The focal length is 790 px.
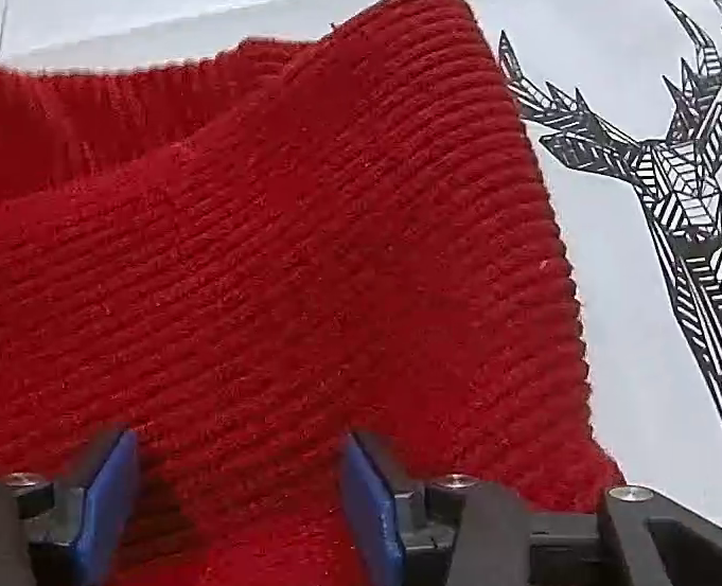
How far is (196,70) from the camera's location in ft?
0.834

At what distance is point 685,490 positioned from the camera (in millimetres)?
196

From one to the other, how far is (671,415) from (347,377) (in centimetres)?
10.4

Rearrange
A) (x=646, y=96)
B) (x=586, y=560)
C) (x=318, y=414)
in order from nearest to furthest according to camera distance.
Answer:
(x=586, y=560)
(x=318, y=414)
(x=646, y=96)

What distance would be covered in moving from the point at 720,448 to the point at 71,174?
20.9 centimetres

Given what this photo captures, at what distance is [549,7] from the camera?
29.1cm

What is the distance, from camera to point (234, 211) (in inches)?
6.97

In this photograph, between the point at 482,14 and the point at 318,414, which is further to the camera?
the point at 482,14

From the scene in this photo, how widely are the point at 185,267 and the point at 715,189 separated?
0.586ft

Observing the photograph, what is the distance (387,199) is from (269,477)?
0.232 ft

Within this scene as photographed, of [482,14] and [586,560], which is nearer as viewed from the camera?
[586,560]

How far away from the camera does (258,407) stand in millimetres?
154

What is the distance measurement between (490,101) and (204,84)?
101mm

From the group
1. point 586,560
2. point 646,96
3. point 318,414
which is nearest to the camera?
point 586,560

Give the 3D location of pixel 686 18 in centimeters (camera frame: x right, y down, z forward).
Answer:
(13.5, -10.8, 29.0)

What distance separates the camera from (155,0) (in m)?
0.300

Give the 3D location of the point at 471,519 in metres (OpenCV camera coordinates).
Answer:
(0.013, 0.026, 0.090)

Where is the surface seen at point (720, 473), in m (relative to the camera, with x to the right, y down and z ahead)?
(0.099, 0.049, 0.198)

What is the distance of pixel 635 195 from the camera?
0.245m

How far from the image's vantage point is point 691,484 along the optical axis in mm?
197

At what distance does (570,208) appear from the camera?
0.243 metres

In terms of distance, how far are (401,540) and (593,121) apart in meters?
0.202
